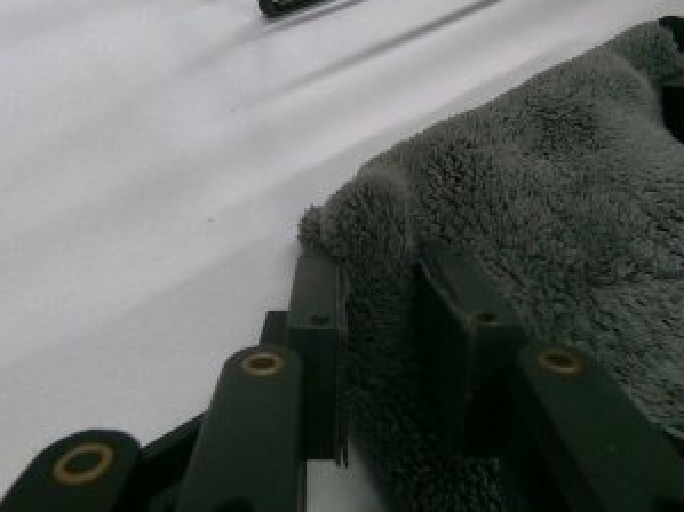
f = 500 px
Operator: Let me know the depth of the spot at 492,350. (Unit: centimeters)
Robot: Approximately 7.2 cm
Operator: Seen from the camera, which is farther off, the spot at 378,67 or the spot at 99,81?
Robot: The spot at 378,67
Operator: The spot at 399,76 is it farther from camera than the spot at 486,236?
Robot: Yes
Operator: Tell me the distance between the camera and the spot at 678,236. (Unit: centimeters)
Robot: Approximately 10.6 cm
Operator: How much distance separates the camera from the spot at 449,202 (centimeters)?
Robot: Approximately 10.3 cm
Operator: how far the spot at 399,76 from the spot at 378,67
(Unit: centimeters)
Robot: Approximately 0.7 cm
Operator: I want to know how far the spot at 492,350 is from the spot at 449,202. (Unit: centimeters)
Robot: Approximately 3.9 cm
